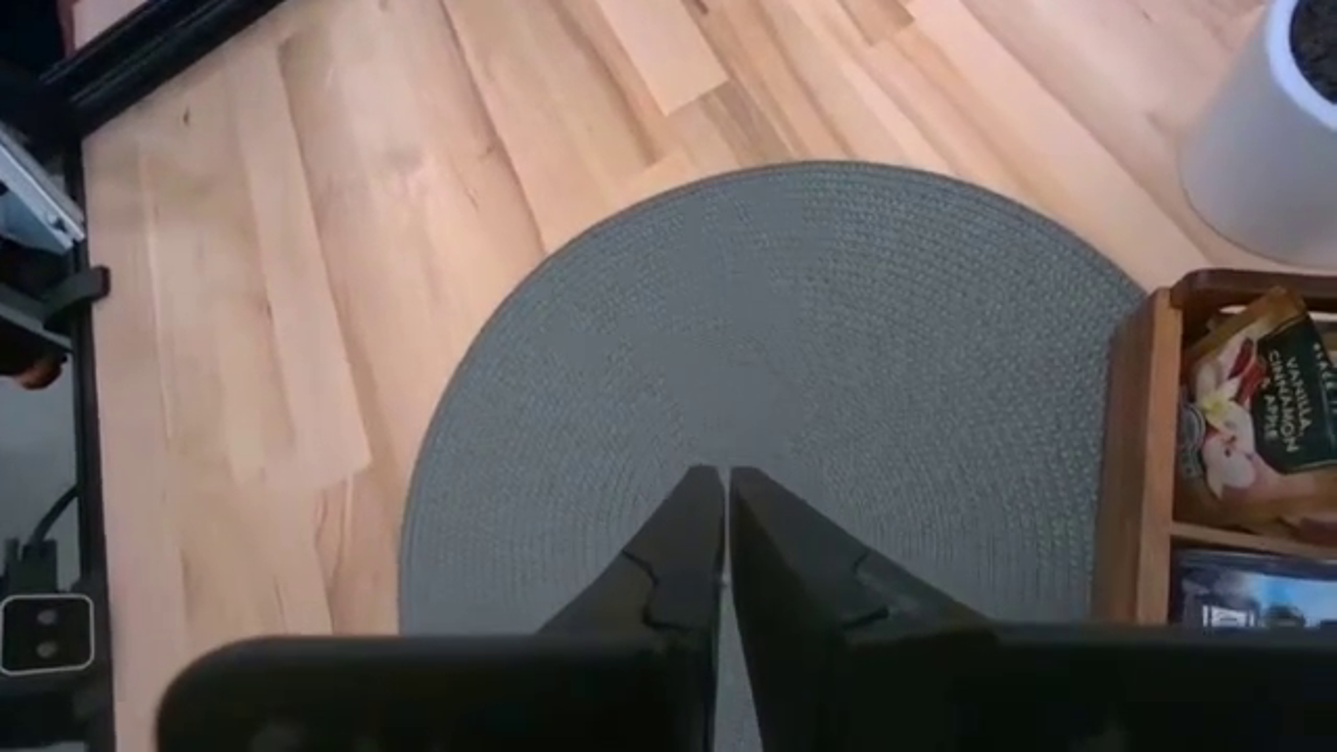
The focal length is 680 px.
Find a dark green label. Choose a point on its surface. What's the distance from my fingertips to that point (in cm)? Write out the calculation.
Where the fingertips would meet: pixel (728, 496), depth ≈ 10.9 cm
Dark green label: pixel (1292, 404), depth ≈ 19.4 cm
Forward = object depth - fingertip depth = 19.4 - 10.9 = 8.5 cm
Right of the fingertips ≈ 17.2 cm
Down from the fingertips ≈ -1.2 cm
Distance = √(forward² + right² + down²) = √(8.5² + 17.2² + (-1.2)²) = 19.2 cm
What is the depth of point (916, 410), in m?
0.290
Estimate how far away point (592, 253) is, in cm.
36.8
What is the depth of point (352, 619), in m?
0.344
